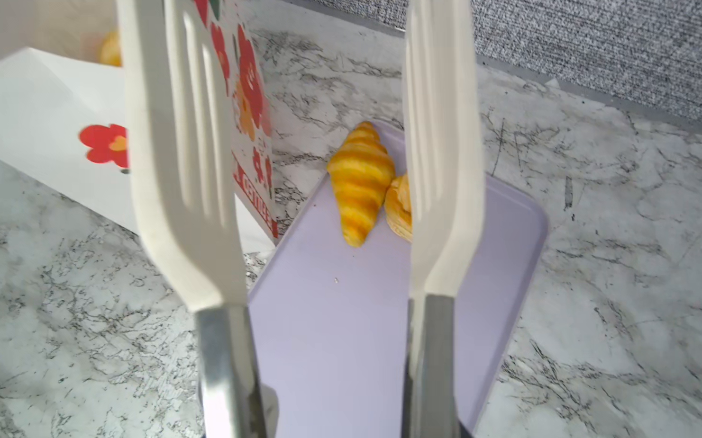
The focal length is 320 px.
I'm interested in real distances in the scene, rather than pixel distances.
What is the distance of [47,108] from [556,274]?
463 mm

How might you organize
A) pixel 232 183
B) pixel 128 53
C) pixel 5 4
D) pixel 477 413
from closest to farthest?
pixel 128 53, pixel 232 183, pixel 5 4, pixel 477 413

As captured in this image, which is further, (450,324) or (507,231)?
(507,231)

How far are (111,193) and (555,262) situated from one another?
1.468 ft

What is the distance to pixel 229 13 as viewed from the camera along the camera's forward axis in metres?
0.267

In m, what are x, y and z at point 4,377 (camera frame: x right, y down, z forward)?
(-0.378, 0.162, 0.328)

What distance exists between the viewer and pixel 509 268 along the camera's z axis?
37.6 cm

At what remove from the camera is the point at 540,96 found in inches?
18.24

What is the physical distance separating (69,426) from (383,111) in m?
0.499

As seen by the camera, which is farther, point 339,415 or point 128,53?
point 339,415

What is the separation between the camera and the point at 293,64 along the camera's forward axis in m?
0.474

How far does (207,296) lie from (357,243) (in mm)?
304

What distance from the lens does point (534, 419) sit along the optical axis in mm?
328

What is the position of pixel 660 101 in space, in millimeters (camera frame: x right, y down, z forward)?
(426, -151, 461)

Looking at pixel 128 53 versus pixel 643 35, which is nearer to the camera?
pixel 128 53

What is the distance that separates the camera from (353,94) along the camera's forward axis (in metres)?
0.457

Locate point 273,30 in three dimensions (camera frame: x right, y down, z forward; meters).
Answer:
(-0.120, -0.271, 0.494)

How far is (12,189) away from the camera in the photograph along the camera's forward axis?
400 millimetres

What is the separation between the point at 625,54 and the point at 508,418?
458 millimetres

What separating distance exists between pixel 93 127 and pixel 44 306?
31.8cm

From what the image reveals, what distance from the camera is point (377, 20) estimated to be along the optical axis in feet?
1.724

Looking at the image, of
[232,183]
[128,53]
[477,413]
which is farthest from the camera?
[477,413]

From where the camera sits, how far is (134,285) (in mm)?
363
